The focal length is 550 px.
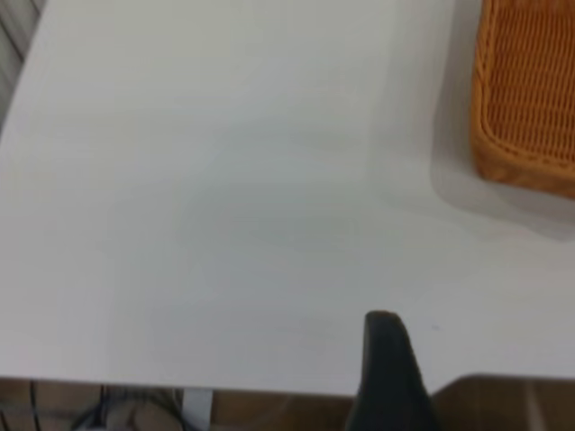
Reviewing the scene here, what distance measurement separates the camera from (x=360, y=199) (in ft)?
1.69

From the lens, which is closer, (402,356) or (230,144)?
(402,356)

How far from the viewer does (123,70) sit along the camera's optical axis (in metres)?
0.57

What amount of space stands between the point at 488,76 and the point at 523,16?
0.16 m

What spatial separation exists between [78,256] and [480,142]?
1.155 feet

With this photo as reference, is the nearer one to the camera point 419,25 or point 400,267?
point 400,267

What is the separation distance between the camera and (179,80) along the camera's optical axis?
1.862 ft

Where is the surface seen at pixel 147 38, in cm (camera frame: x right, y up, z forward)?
(-14.7, 18.6, 58.9)

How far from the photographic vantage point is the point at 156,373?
44.1 centimetres

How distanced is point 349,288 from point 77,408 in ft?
3.12

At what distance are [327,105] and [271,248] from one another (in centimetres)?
16.5

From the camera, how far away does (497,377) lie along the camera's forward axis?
45.1 centimetres

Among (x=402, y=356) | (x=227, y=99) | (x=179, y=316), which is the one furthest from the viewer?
(x=227, y=99)

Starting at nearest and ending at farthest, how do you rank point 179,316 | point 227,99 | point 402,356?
point 402,356
point 179,316
point 227,99

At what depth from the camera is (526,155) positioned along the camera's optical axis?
43.3 cm

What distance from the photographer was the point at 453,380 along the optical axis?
0.45 metres

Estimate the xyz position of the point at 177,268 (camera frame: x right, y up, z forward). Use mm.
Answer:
(-96, -46, 482)

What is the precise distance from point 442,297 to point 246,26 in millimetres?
350

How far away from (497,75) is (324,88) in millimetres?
174

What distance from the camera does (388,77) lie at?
0.58 m

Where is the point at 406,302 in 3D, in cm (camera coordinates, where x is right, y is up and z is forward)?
(10.3, -7.5, 47.3)

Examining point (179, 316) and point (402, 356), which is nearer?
point (402, 356)

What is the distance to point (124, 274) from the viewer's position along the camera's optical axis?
47.8cm
